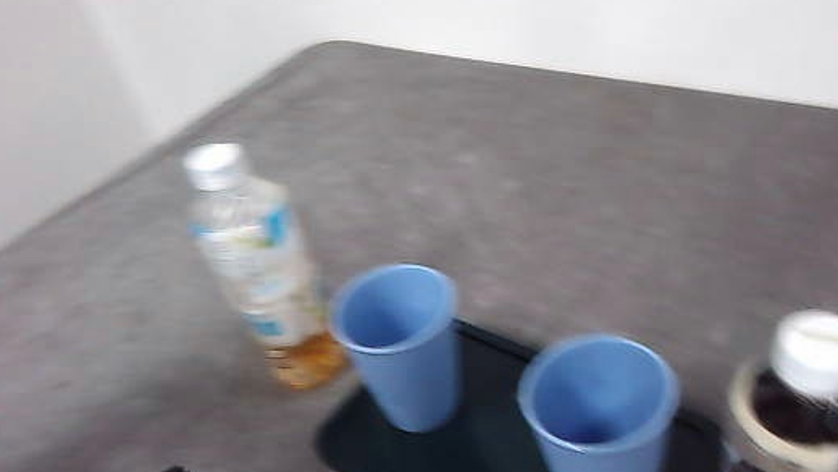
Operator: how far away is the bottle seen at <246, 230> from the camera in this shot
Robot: 477 millimeters
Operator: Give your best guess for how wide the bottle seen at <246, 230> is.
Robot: 62 millimeters
